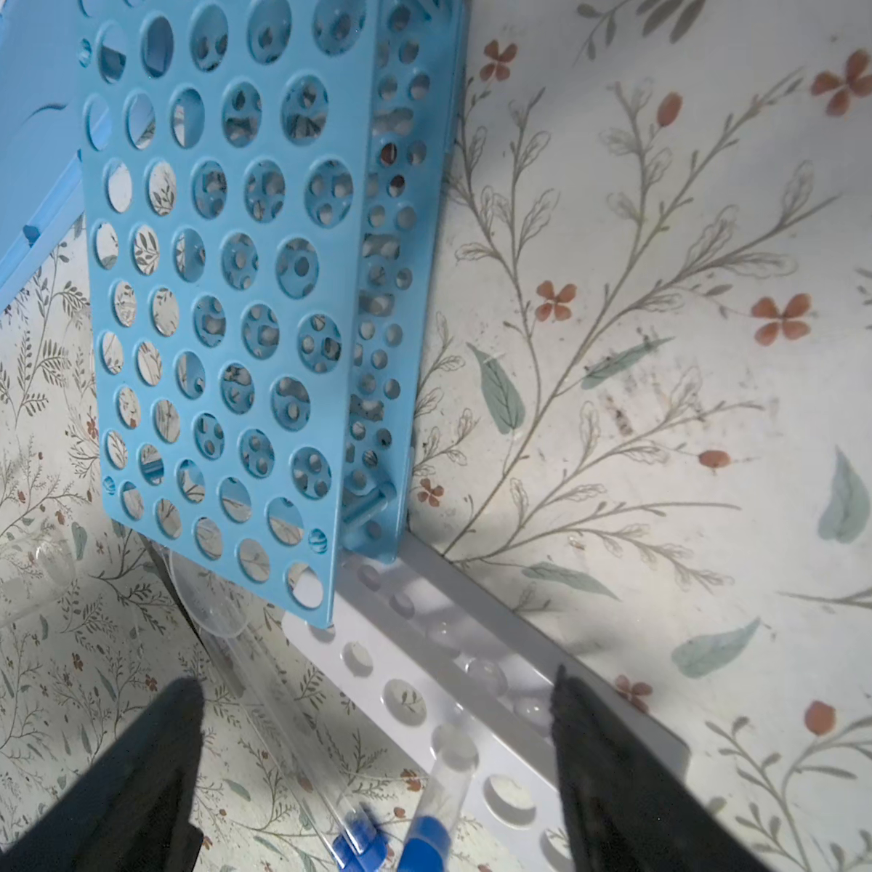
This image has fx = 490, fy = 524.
alignment move for the blue many-holed plastic rack seen at (269,113)? left by 2.9 cm, up by 9.9 cm
From the fingertips, how far forward (along the gripper axis) is the blue many-holed plastic rack seen at (269,113)? about 10.2 cm
